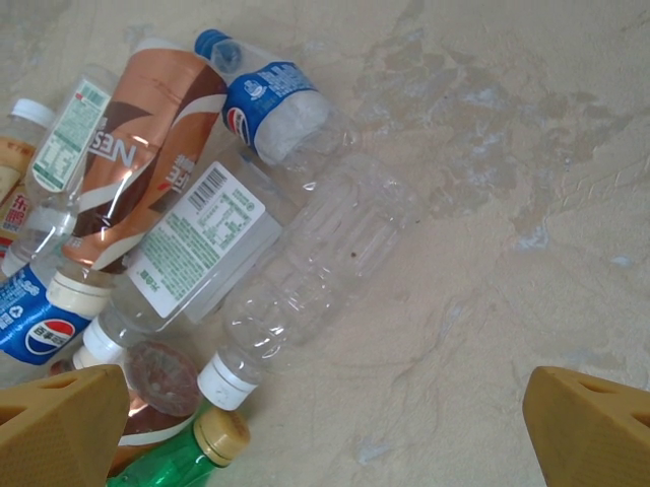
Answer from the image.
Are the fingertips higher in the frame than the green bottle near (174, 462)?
Yes.

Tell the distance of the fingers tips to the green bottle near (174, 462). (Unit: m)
Looks like 0.169 m.

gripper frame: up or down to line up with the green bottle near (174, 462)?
In the gripper's own frame, pointing straight at the green bottle near (174, 462) requires the gripper to move down.

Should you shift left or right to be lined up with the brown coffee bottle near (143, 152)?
left

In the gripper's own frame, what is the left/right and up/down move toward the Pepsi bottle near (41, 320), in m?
The alignment correction needed for the Pepsi bottle near (41, 320) in the gripper's own frame is 0.177 m to the left and 0.082 m down.

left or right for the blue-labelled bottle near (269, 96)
Left, I think.

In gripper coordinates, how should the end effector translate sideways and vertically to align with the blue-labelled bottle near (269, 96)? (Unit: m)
It's 0.037 m to the left and 0.040 m up in the gripper's frame.

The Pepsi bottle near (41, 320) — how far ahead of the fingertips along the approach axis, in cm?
It's 12.7 cm.

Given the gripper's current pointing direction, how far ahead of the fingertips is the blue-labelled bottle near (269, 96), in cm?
Roughly 19.8 cm.

